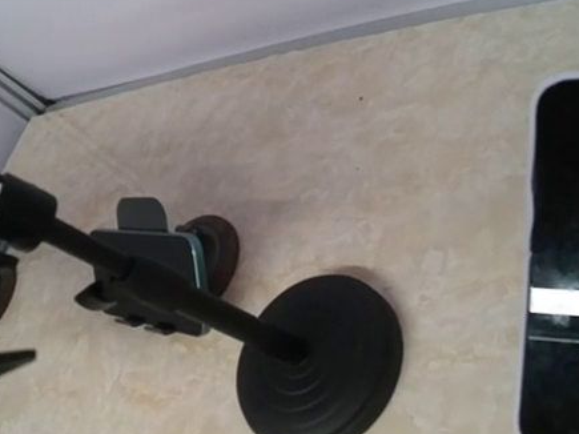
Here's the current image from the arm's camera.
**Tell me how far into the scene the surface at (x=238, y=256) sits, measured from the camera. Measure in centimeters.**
approx. 50.6 cm

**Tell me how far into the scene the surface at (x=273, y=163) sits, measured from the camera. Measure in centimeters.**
approx. 53.7 cm

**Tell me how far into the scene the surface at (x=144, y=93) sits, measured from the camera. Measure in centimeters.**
approx. 74.7 cm

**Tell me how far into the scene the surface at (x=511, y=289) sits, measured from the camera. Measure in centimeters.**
approx. 35.6 cm

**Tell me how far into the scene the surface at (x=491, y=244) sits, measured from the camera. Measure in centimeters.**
approx. 37.8 cm

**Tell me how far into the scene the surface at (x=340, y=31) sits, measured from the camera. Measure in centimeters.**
approx. 60.1 cm

